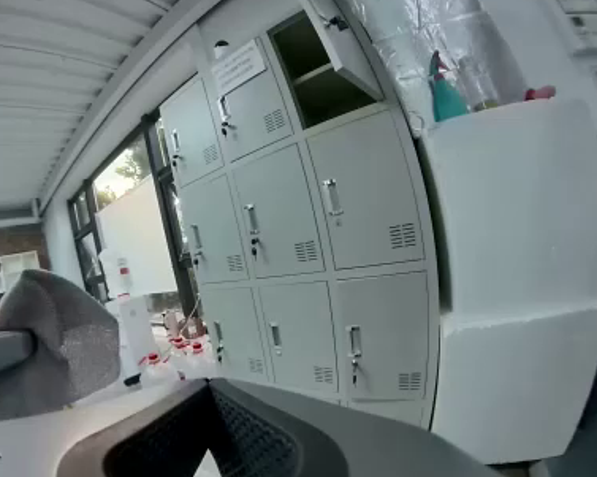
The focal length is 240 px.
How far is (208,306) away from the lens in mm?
951

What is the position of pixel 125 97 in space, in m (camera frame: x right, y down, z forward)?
(-1.376, -1.286, 1.554)

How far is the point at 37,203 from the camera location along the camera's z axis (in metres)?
2.180

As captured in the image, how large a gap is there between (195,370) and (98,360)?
1.295 metres

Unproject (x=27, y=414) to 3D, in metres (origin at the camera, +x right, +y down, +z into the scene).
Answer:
(-0.187, 0.133, 0.072)

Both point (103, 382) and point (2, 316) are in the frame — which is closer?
point (2, 316)

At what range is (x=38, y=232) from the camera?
87.08 inches

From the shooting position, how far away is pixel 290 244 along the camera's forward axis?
2.661 feet

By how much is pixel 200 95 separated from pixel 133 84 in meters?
1.343

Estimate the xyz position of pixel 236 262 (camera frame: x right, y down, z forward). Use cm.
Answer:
(-22.9, 9.0, 88.2)

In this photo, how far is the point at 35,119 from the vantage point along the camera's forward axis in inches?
50.16

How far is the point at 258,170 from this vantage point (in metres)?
0.819

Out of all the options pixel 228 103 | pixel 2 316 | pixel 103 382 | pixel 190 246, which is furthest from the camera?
pixel 190 246

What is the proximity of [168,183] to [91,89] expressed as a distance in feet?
3.961

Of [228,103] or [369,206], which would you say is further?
[228,103]

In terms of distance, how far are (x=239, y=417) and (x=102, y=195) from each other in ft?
10.360

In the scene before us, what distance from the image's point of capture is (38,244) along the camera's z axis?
2175 mm

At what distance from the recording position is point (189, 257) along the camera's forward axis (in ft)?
6.027

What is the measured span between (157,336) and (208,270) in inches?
50.20

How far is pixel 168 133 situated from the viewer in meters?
0.932

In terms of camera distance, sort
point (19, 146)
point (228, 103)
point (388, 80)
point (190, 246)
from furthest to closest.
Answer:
1. point (19, 146)
2. point (190, 246)
3. point (228, 103)
4. point (388, 80)

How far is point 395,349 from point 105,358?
0.777 m

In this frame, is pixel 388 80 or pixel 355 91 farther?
pixel 355 91
